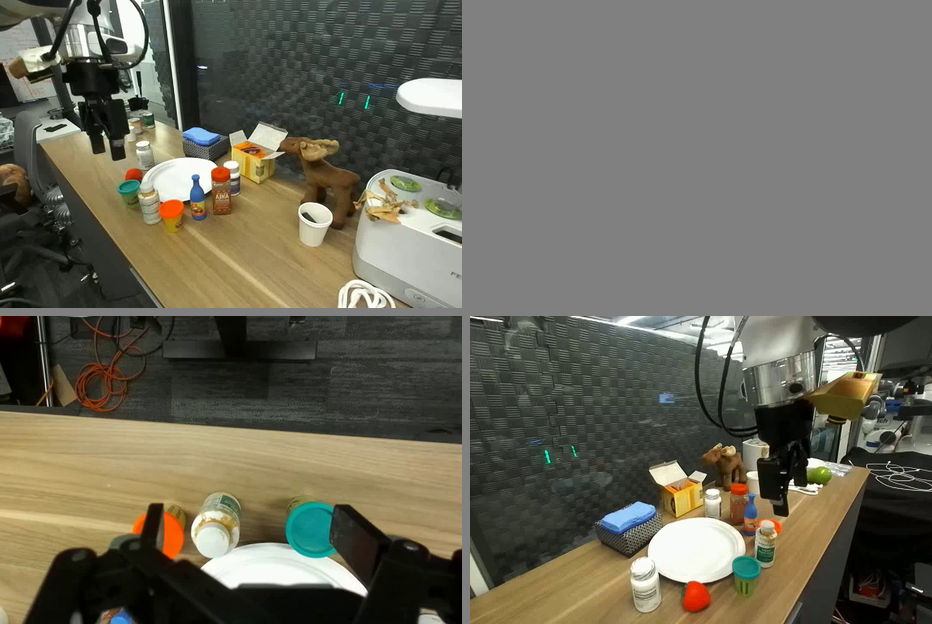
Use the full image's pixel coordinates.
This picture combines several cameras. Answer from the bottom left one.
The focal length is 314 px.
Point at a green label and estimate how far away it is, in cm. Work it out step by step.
Position in the image: (227, 503)
Edges: (221, 497), (240, 512)
Size in the image = √((240 - 221)² + (512 - 497)²) = 24 px
Physical size ≈ 2.4 cm
Depth = focal length · physical size / size in the image = 314 · 2.4 / 24 = 31.4 cm
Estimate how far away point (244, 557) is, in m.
0.33
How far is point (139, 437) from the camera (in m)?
0.35
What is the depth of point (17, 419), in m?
0.37
